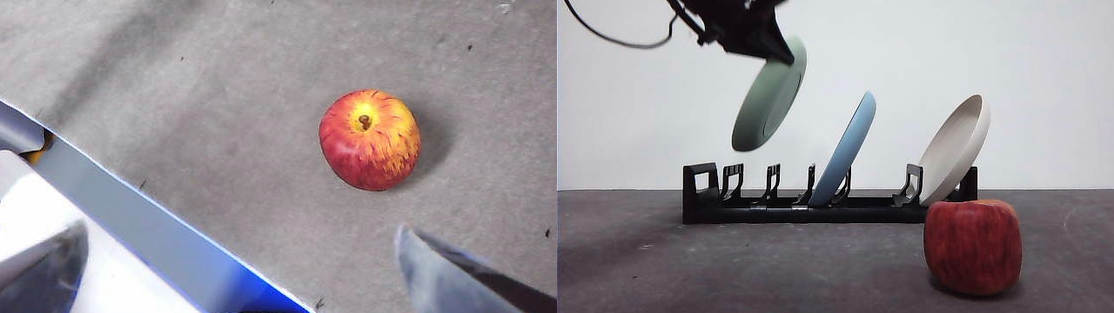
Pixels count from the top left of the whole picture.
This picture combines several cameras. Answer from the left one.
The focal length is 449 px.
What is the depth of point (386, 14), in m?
0.432
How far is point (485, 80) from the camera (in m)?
0.362
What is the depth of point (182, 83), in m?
0.506
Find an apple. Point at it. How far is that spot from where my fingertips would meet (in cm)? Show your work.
Where the fingertips would meet: at (245, 236), depth ≈ 13.4 cm
Apple: at (369, 137), depth ≈ 31.0 cm
Ahead = object depth - fingertip depth = 31.0 - 13.4 = 17.6 cm
Right of the fingertips ≈ 8.6 cm
Down from the fingertips ≈ -3.4 cm
Distance = sqrt(ahead^2 + right^2 + down^2) = sqrt(17.6^2 + 8.6^2 + (-3.4)^2) = 19.9 cm
